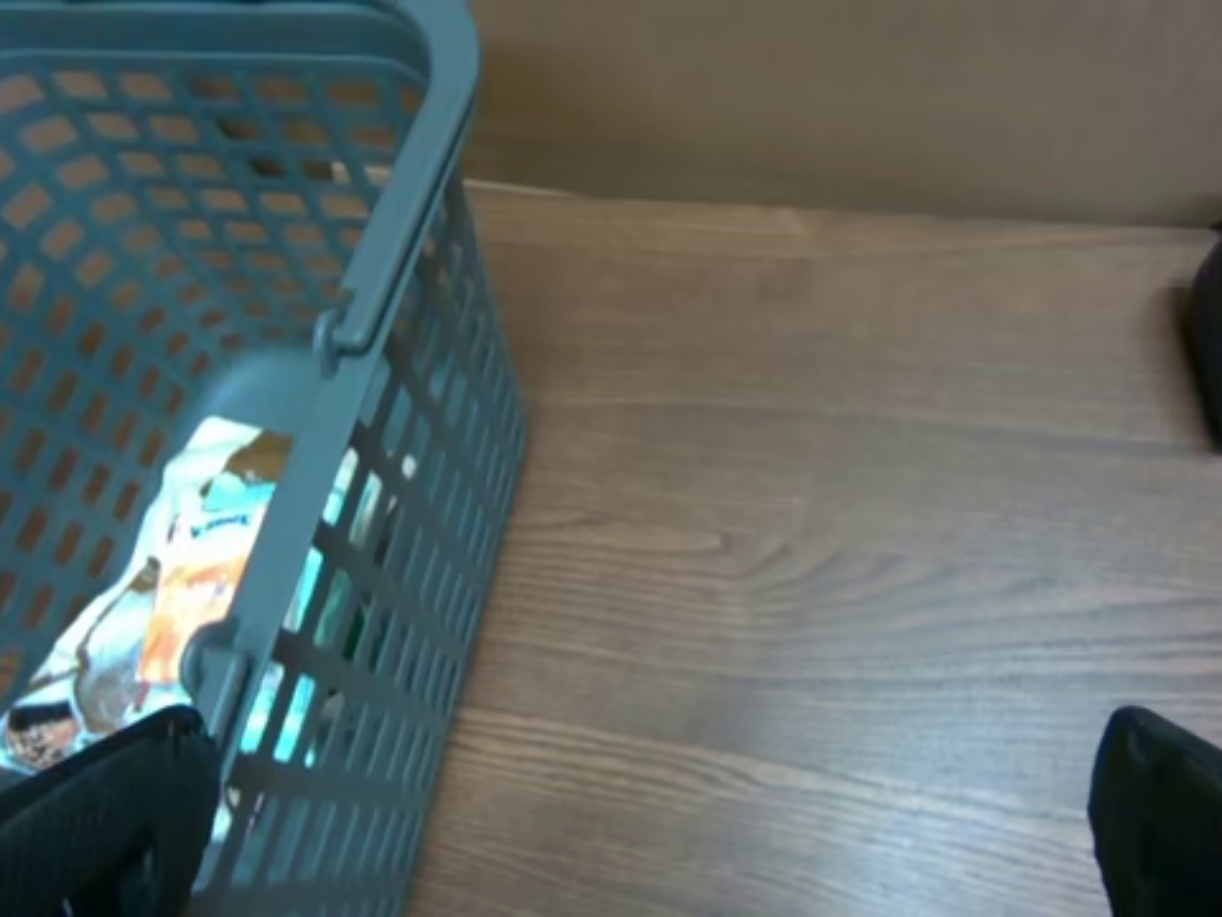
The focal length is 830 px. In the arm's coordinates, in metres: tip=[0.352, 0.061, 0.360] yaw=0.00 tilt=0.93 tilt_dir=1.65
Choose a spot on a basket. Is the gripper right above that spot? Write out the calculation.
Basket: pixel (398, 304)
Going straight down, the gripper lands at: (715, 849)
Error right in the image ≈ -0.086 m
Error up in the image ≈ 0.145 m
Image right, in the arm's axes = (cos(yaw), sin(yaw)) = (cos(0.00), sin(0.00)) = (1.000, 0.000)
Image up, in the arm's axes = (-sin(yaw), cos(yaw)) = (0.000, 1.000)
Move = error right * image right + error up * image up = -0.086 * (1.000, 0.000) + 0.145 * (0.000, 1.000) = (-0.086, 0.145) m
Target = tip + move = (0.352, 0.061) + (-0.086, 0.145) = (0.266, 0.206) m
Length of the move = sqrt((-0.086)^2 + 0.145^2) = 0.169 m
Lined up (within 0.02 m)? 0.169 >= 0.02, so no
